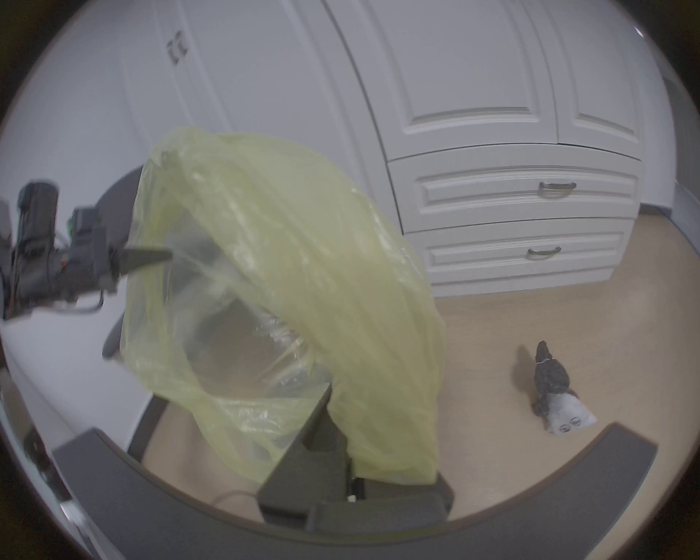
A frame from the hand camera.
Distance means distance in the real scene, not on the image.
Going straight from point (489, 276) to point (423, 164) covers 37.5 centimetres.
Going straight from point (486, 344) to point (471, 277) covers 19.7 centimetres.
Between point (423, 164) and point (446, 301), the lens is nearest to point (423, 164).
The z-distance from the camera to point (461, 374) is 39.7 centimetres.
